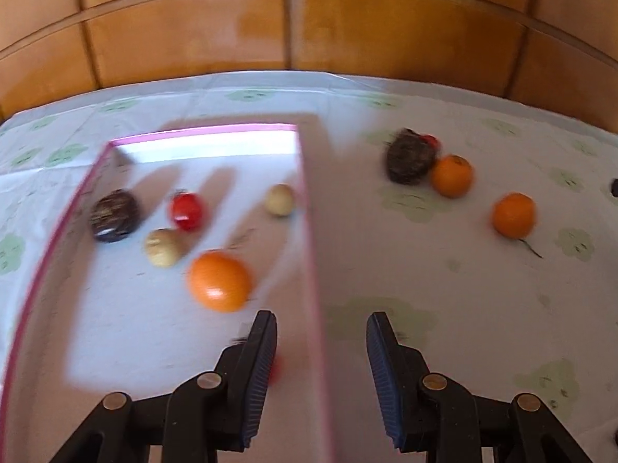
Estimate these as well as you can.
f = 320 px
**Question:** Cutting away the image from the bottom up, is the tomato at pixel x=187, y=207 gone before the orange at pixel x=219, y=280?
**Answer:** No

**Question:** Someone meant to say 'the left one' of the tomato at pixel x=187, y=207 and the smaller round fruit at pixel x=515, y=212, as the camera sees them, but said 'the right one' by mistake. Which did they intend, the smaller round fruit at pixel x=515, y=212 or the tomato at pixel x=187, y=207?
**Answer:** The tomato

**Question:** Should someone behind the camera, looking the same way, grab the tomato at pixel x=187, y=207 with their left or right hand to avoid reaching across their body?
**Answer:** Left

**Question:** Starting above the orange at pixel x=219, y=280, does the gripper need to move right in the image to reach the smaller round fruit at pixel x=515, y=212?
**Answer:** Yes

